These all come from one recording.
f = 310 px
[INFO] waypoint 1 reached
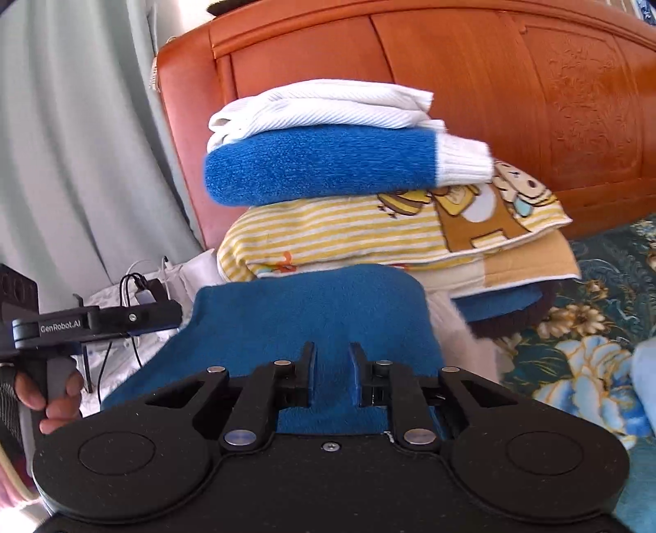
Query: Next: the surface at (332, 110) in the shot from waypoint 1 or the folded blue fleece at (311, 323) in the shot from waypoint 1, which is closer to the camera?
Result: folded blue fleece at (311, 323) in the shot from waypoint 1
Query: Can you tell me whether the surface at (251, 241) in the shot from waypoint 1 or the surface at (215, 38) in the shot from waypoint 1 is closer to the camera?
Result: surface at (251, 241) in the shot from waypoint 1
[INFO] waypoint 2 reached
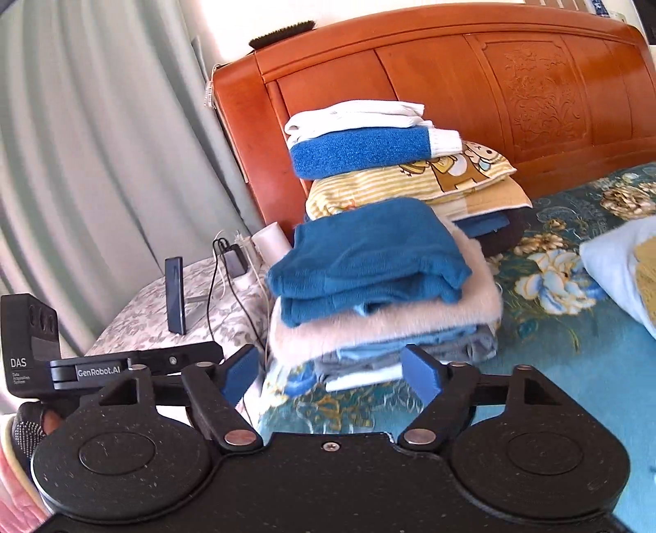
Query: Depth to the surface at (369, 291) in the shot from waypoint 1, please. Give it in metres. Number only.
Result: 0.208
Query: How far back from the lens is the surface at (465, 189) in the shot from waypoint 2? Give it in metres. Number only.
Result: 0.485
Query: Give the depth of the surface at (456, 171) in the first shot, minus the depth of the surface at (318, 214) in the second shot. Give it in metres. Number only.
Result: -0.251
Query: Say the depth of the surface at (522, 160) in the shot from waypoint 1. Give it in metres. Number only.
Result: 0.458
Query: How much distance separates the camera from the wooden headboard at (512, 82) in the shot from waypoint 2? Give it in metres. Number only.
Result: 0.604
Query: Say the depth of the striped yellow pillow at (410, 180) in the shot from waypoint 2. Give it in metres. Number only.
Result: 0.495
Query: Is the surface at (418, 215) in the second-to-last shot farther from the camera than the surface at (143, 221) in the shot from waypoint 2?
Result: No.
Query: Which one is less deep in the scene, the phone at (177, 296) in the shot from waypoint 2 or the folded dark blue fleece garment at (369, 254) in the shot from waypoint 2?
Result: folded dark blue fleece garment
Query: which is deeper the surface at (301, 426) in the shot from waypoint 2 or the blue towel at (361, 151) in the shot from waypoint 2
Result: blue towel at (361, 151) in the shot from waypoint 2
